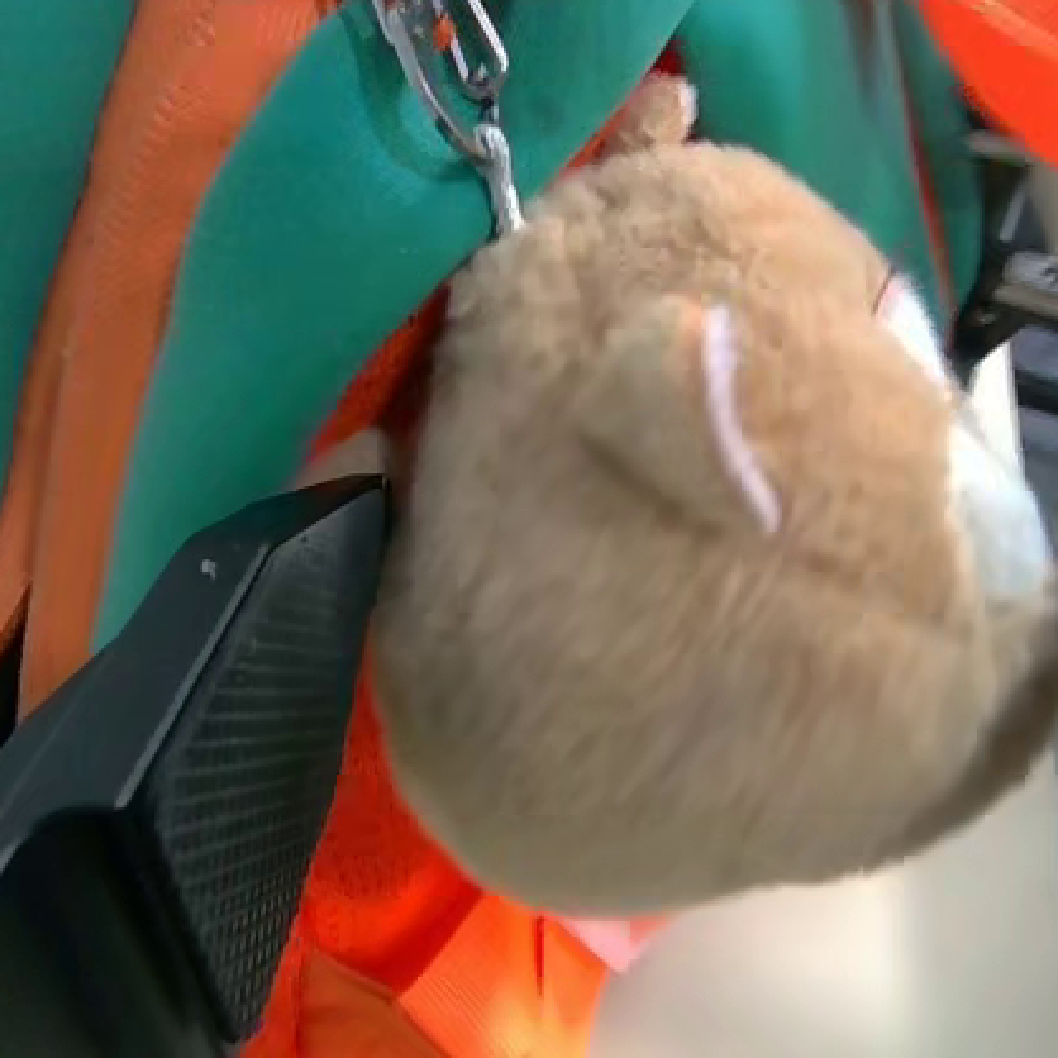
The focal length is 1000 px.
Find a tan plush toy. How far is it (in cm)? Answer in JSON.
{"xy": [725, 628], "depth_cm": 8.0}
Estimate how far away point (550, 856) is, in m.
0.087
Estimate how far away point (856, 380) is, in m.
0.084
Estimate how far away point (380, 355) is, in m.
0.091
